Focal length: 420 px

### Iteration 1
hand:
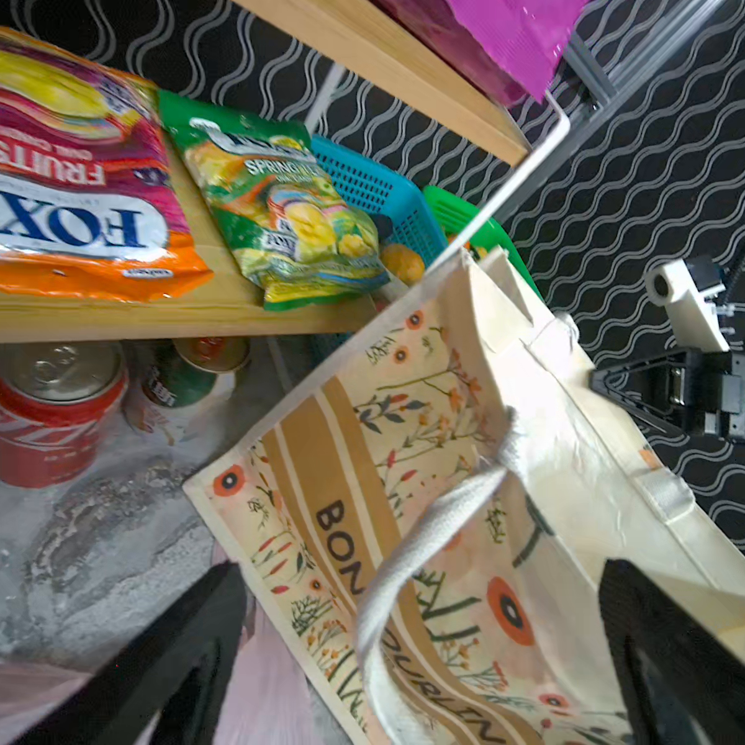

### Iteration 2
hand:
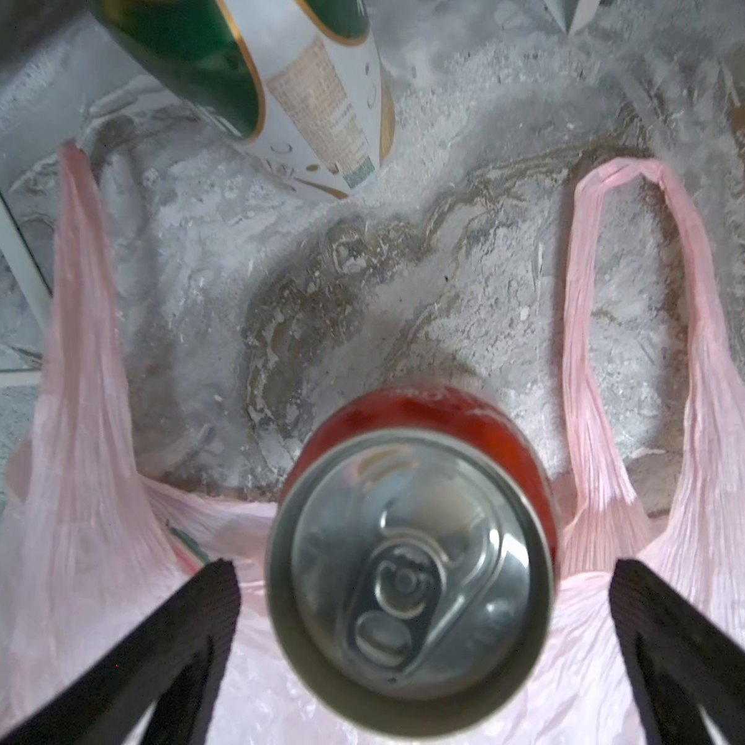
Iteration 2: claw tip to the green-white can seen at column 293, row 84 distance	0.12 m

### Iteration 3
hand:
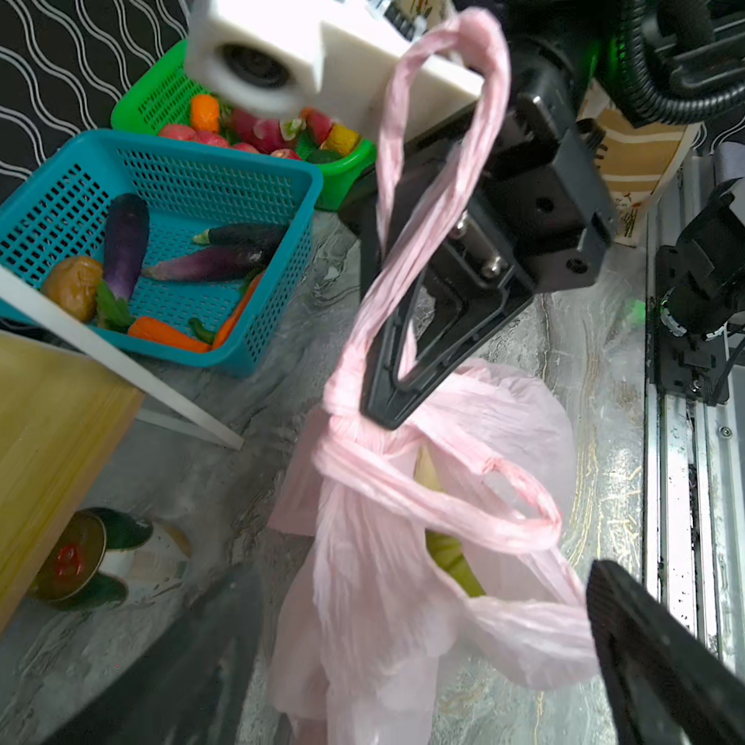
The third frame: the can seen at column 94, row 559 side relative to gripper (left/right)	Left
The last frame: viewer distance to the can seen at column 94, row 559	0.29 m

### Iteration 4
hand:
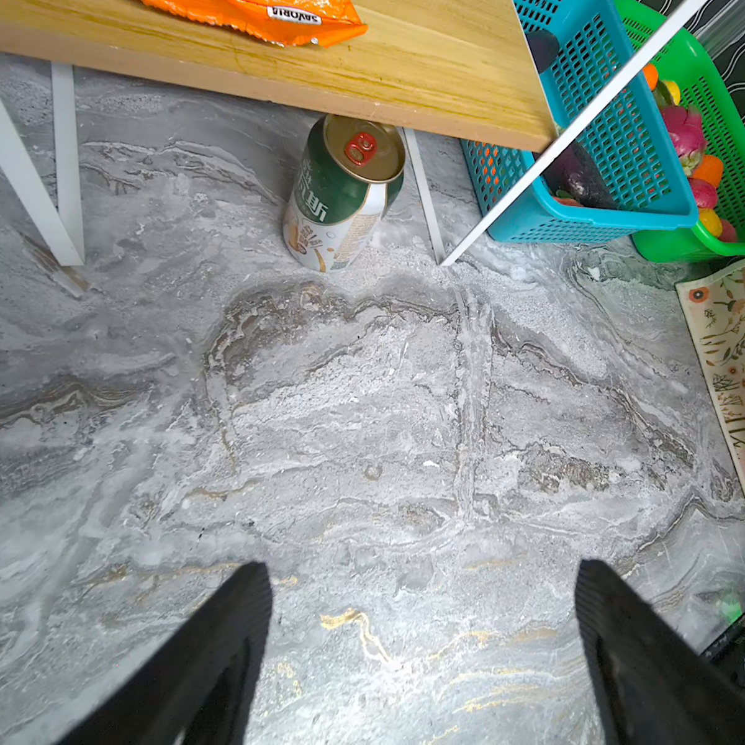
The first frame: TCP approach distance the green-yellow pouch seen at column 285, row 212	0.25 m
